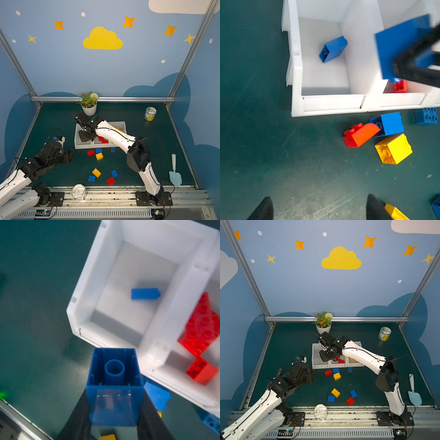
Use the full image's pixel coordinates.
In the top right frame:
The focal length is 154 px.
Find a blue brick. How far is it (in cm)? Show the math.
Location: (333, 48)
Endpoints: (319, 56), (347, 42)
Size in pixels = √((347 − 319)² + (56 − 42)²) = 31 px
Physical size ≈ 4.9 cm
Depth = focal length × physical size ÷ size in pixels = 154 × 4.9 ÷ 31 = 24.3 cm
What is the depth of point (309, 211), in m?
0.211
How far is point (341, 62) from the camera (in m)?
0.270
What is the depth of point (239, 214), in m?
0.188
